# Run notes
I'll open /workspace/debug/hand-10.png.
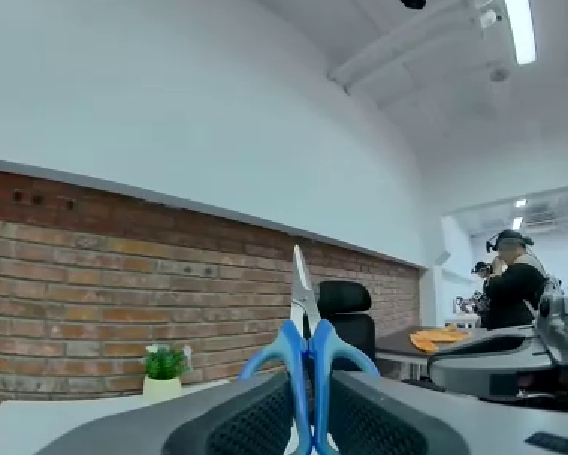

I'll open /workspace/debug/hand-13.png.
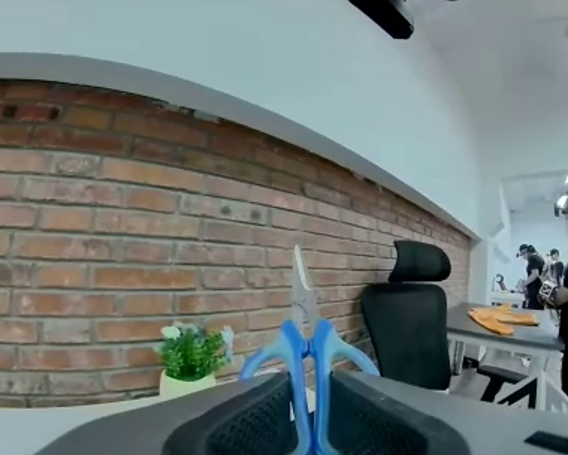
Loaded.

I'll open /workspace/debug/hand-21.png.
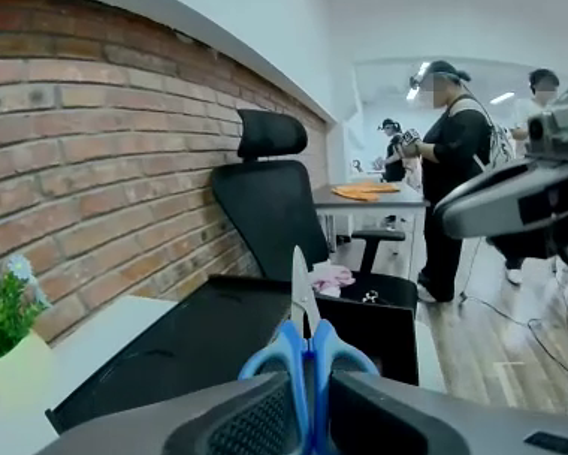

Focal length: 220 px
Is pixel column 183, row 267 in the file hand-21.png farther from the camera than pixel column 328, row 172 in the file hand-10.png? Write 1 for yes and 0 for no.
0

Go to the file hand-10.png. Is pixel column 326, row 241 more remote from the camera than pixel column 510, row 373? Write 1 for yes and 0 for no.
1

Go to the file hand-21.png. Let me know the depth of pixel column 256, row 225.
82.7 cm

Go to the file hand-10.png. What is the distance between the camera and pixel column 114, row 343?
63.8 cm

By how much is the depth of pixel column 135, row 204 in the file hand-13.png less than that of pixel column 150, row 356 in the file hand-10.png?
14.8 cm

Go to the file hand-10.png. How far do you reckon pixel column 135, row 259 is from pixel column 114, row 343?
30.7 cm

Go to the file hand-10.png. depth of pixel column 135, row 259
76.8 cm

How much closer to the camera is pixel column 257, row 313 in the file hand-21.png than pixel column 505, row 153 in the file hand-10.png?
182.7 cm

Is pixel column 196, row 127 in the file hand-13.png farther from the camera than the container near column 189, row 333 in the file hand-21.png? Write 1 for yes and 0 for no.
1

